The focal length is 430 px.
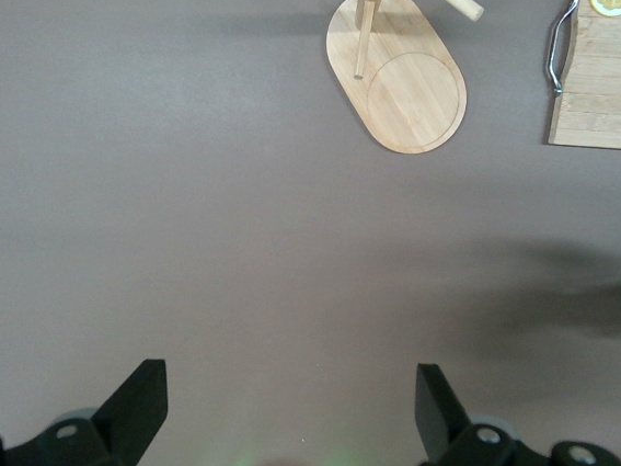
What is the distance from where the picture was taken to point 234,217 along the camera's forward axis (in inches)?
23.96

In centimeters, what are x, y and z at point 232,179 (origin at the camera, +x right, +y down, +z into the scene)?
(-10.9, -7.5, 59.6)

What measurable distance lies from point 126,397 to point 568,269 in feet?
2.086

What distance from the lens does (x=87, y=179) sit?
1.993 ft

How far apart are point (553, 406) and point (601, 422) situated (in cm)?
8.2

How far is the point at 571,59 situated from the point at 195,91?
48.7 centimetres

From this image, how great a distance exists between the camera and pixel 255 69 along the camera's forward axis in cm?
55.9

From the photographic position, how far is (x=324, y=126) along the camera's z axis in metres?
0.572

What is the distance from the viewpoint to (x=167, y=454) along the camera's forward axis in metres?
0.712

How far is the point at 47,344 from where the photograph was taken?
67.4 cm

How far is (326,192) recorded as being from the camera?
23.34 inches

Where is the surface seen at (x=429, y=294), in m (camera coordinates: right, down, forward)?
(0.175, 0.090, 0.620)

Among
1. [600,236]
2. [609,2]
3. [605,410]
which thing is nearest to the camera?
[609,2]

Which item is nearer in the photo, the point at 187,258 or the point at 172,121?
the point at 172,121

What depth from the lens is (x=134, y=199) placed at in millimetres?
610

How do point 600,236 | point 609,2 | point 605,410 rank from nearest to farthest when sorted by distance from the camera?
1. point 609,2
2. point 600,236
3. point 605,410

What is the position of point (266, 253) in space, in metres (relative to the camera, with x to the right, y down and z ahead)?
(-0.063, 0.030, 0.619)

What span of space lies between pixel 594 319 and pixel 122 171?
2.353 ft

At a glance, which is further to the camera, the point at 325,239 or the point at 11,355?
the point at 11,355

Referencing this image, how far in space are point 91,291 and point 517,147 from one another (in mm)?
650

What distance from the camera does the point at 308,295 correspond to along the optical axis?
24.83 inches

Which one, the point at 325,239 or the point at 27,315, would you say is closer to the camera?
the point at 325,239

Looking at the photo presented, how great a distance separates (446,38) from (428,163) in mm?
161
